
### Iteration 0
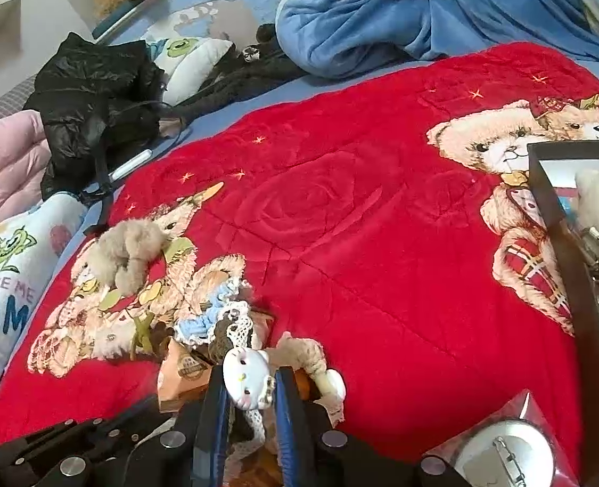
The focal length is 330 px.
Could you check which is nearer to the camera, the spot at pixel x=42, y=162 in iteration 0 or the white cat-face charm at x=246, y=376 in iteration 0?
the white cat-face charm at x=246, y=376 in iteration 0
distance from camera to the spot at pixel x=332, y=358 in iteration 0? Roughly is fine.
That's 0.19 m.

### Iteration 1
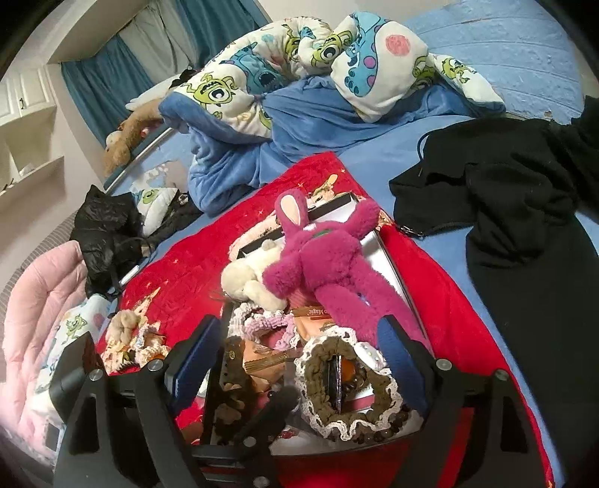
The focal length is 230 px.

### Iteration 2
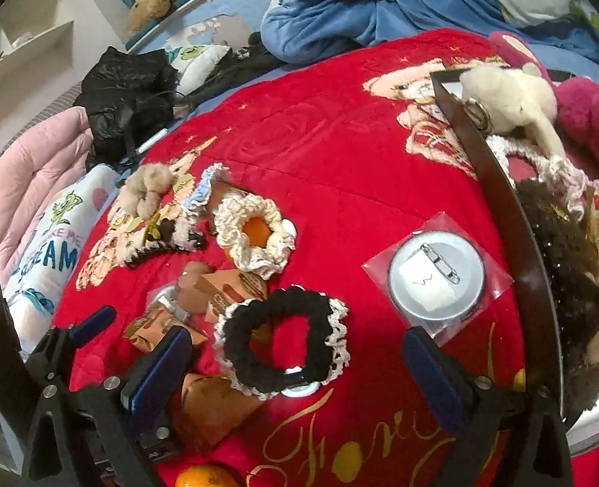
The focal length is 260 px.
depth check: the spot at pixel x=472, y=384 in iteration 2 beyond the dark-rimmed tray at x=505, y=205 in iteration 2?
No
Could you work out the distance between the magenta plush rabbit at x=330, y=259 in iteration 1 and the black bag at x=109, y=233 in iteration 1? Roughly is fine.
1.22 m

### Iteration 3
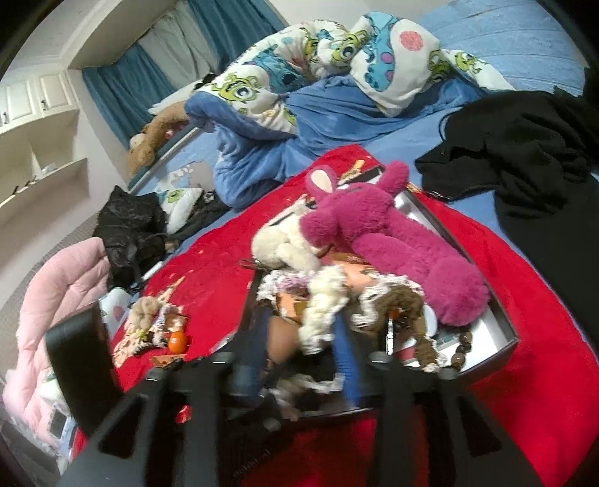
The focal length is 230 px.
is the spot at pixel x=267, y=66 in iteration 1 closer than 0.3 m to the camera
No

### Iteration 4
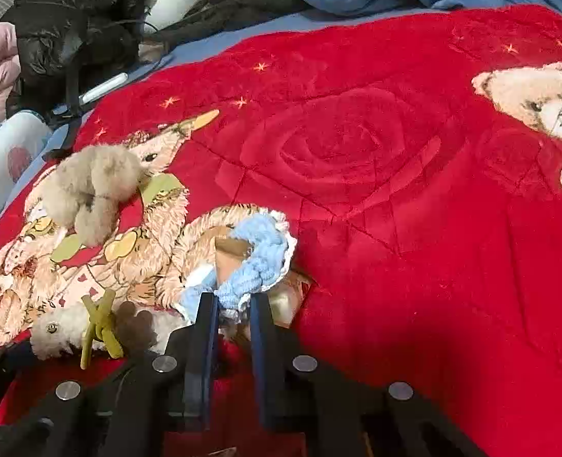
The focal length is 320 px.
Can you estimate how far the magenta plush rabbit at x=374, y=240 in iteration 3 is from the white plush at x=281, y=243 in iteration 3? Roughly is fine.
It comes to 0.12 m.
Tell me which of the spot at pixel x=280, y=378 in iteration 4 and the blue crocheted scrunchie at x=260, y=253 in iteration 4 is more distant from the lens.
It would be the blue crocheted scrunchie at x=260, y=253 in iteration 4.
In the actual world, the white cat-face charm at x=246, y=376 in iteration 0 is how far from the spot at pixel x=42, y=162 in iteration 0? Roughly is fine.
approx 1.13 m
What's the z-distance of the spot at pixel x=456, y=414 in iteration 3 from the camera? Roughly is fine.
It's about 0.04 m away.
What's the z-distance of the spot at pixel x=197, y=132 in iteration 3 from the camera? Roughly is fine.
It's 1.11 m away.
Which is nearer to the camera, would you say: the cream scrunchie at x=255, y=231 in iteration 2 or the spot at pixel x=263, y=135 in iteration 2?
Pretty sure it's the cream scrunchie at x=255, y=231 in iteration 2.
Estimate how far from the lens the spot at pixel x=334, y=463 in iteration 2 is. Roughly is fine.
I'd estimate 0.09 m.
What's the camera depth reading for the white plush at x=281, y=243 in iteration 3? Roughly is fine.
The white plush at x=281, y=243 in iteration 3 sits about 0.28 m away.
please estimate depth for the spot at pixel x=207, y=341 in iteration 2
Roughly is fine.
The depth is 0.16 m.
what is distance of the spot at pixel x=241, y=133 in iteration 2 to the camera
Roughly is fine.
Close to 0.38 m.
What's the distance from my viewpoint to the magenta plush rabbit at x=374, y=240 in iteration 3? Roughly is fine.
It's 0.19 m away.
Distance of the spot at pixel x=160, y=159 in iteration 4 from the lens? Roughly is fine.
Somewhere near 0.30 m.
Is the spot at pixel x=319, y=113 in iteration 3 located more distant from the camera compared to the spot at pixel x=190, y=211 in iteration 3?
No
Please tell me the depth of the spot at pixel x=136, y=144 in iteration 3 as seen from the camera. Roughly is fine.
Somewhere near 1.16 m.
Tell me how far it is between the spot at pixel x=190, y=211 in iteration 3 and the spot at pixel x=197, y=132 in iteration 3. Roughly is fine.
Looks like 0.47 m.
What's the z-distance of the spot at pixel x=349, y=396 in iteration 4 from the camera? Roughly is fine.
About 0.07 m from the camera.
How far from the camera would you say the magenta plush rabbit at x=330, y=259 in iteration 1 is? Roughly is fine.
Roughly 0.22 m.
